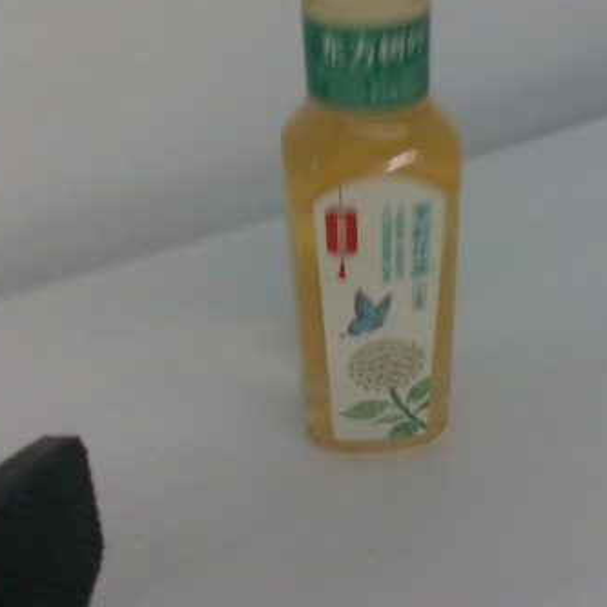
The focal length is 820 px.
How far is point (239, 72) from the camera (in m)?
0.487
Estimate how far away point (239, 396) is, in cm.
37.3
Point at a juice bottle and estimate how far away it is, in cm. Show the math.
Location: (367, 223)
Edges: (288, 201), (458, 201)
Apparent span = 458 − 288 = 170 px
Physical span ≈ 5.7 cm
Depth = focal length × physical span ÷ apparent span = 820 × 5.7 ÷ 170 = 27.5 cm
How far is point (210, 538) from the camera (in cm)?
31.2
